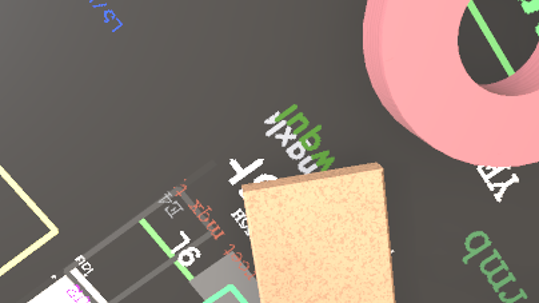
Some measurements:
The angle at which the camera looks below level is 74°.
